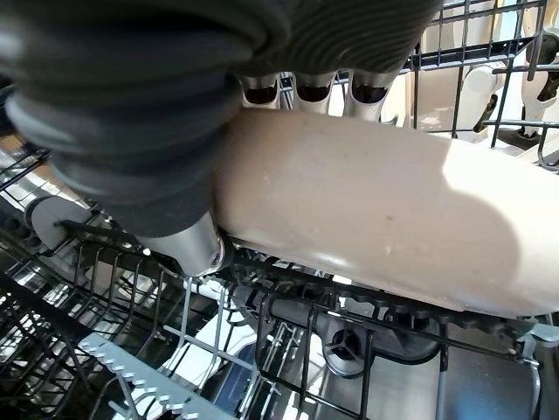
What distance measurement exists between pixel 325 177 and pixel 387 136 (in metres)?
0.025

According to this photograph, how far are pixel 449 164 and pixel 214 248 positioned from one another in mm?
85

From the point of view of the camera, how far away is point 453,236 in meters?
0.086

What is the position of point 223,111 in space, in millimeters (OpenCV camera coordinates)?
(-10, -26, 65)

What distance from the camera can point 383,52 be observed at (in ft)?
0.262

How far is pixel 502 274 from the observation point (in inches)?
3.36

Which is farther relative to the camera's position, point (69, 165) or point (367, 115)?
point (367, 115)

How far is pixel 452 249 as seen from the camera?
0.087 meters

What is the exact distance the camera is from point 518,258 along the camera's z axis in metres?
0.083

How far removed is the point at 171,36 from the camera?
46 millimetres

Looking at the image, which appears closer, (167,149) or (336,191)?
(167,149)

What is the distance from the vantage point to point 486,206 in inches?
3.32

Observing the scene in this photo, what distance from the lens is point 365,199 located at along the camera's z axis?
0.091 meters

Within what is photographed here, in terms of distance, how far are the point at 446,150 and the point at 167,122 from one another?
0.086 metres

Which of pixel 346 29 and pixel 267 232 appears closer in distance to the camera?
pixel 346 29

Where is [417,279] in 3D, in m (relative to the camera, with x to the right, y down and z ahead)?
(0.053, 0.020, 0.096)

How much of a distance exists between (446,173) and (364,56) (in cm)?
4.4

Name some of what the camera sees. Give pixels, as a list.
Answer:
- cream plate (393, 219)
